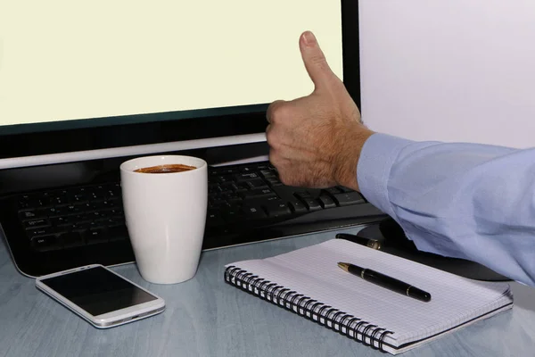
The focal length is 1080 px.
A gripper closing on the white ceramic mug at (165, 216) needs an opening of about 7cm.
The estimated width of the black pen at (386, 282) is 1cm.
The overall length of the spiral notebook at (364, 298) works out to 25cm.
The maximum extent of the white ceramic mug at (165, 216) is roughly 12cm.
